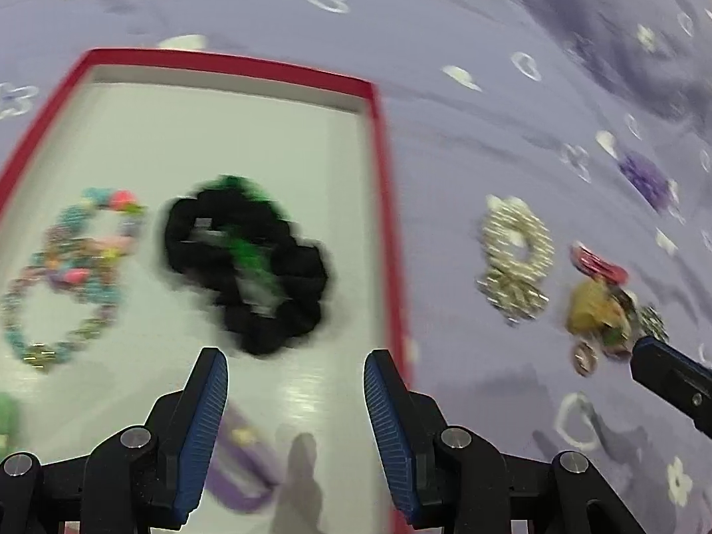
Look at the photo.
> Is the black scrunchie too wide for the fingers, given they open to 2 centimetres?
yes
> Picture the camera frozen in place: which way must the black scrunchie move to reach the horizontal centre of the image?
right
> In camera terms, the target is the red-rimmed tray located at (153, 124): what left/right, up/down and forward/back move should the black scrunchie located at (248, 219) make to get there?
left 7.2 centimetres, up 7.0 centimetres, forward 6.0 centimetres
